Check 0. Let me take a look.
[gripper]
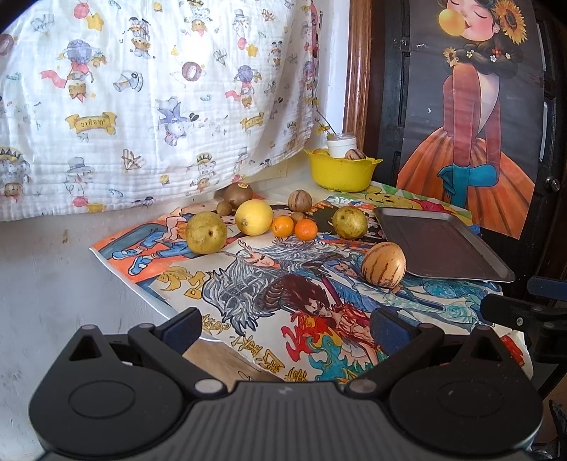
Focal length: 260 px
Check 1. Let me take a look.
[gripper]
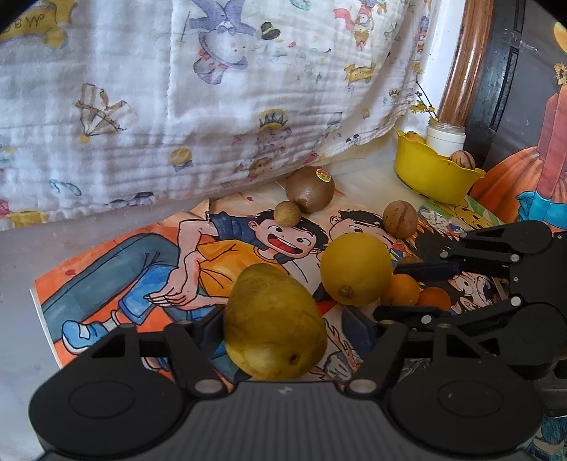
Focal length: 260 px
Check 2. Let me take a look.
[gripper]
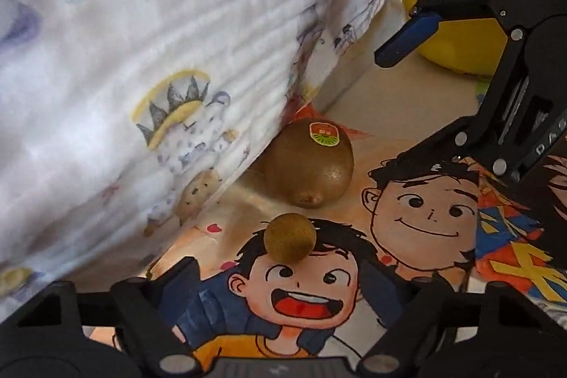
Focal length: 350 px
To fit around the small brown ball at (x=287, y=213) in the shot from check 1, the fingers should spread 0.03 m.
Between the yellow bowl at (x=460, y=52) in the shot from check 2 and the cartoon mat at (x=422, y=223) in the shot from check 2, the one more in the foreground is the cartoon mat.
